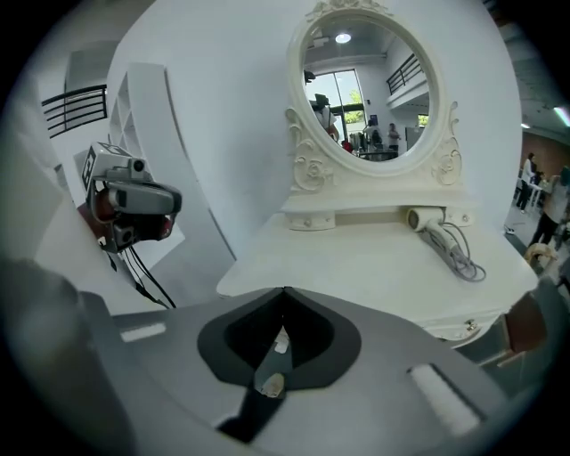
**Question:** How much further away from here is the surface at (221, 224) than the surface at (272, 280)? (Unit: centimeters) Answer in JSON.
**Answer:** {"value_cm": 60.4}

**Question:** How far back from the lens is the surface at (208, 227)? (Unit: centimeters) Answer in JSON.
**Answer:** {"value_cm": 89.0}

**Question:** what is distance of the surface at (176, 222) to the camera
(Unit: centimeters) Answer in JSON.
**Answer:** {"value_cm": 67.8}

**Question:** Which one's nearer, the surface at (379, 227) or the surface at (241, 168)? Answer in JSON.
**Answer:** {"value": "surface at (379, 227)"}

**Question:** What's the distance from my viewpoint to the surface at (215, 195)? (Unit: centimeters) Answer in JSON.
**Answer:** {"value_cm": 80.9}

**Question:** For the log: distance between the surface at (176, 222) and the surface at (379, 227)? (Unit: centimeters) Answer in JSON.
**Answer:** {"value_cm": 101.1}

